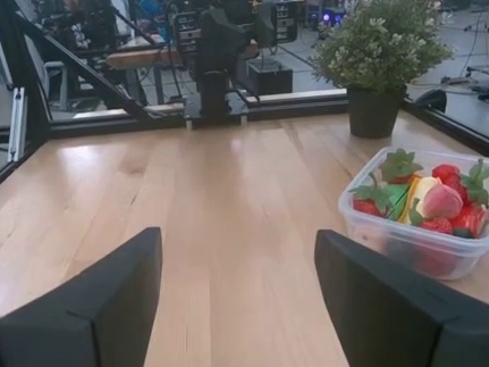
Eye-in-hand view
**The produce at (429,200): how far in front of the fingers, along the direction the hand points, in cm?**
22.2 cm

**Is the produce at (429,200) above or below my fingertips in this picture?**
above

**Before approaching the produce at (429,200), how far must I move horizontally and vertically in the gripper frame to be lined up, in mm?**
199 mm right, 72 mm down

